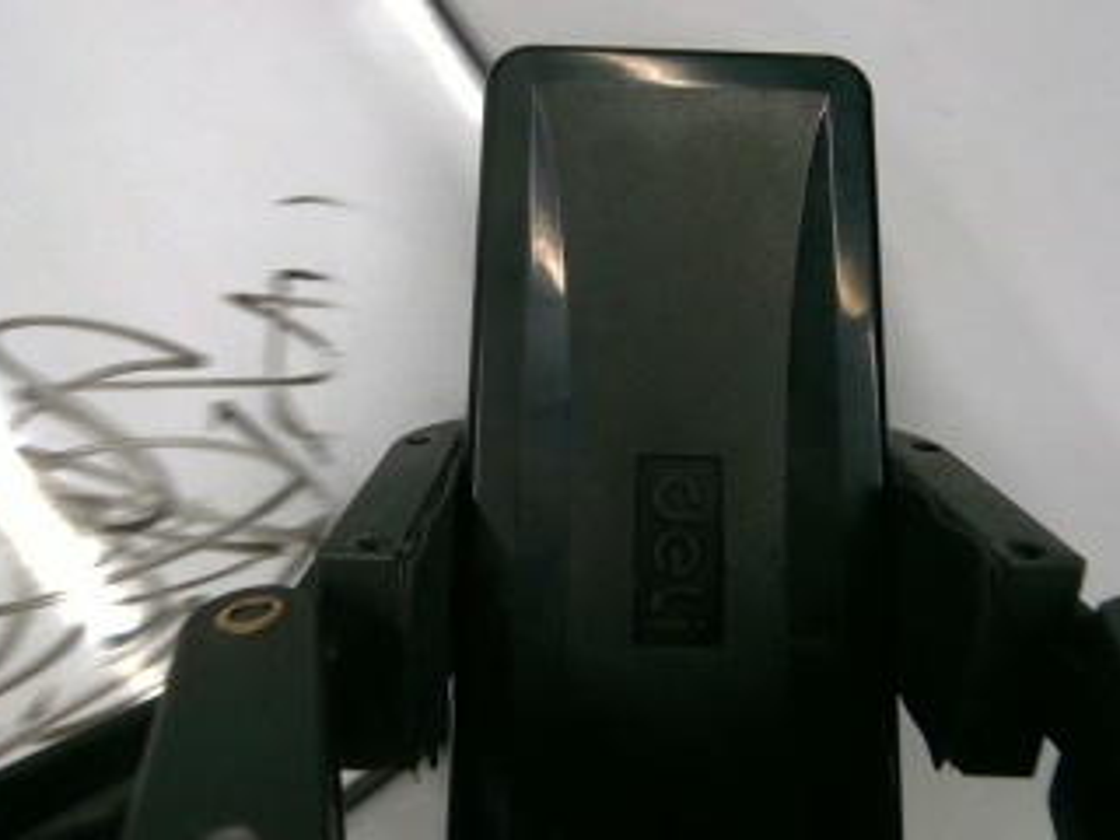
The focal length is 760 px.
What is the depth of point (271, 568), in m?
0.107
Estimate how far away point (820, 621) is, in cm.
7.3
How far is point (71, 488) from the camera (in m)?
0.105
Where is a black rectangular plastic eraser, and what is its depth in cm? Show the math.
Pixel: (673, 684)
Edges: (470, 444), (880, 444)
Span in the image = 880 - 470 = 410 px
Physical span ≈ 4.1 cm
Depth = focal length × physical span / span in the image = 760 × 4.1 / 410 = 7.6 cm
